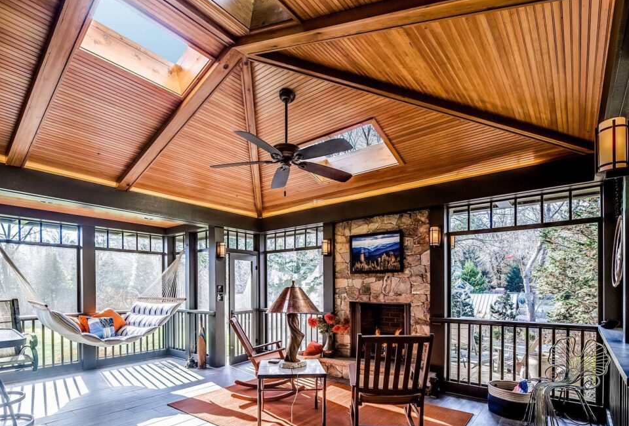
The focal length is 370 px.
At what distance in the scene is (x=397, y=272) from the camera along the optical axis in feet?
18.4

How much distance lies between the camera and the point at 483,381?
4.95 meters

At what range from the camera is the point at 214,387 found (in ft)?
17.4

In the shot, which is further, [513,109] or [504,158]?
[504,158]

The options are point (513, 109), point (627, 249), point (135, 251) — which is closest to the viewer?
point (627, 249)

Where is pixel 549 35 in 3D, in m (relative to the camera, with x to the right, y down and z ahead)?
(1.69, -1.27, 2.63)

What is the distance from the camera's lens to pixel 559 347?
453 cm

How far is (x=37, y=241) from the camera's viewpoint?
20.5 feet

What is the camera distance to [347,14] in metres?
2.86

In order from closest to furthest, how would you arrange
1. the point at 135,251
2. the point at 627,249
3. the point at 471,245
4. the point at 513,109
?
the point at 627,249 < the point at 513,109 < the point at 471,245 < the point at 135,251

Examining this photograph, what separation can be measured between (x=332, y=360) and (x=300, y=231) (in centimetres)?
253

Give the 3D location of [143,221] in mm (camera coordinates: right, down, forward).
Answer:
(-3466, 168, 7437)

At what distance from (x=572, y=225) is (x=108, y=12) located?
5.57 metres

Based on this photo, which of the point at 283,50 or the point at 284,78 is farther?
the point at 284,78

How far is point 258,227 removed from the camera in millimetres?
7501

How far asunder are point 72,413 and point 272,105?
453 centimetres

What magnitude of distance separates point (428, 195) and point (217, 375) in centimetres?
440

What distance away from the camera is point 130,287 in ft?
24.3

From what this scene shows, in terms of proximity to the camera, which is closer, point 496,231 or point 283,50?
point 283,50

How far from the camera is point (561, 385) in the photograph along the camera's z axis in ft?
11.8

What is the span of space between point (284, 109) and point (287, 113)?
0.06 m

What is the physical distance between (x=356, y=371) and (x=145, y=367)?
4802 millimetres

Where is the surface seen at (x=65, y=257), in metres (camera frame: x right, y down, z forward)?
(-4.45, 0.81, 6.55)
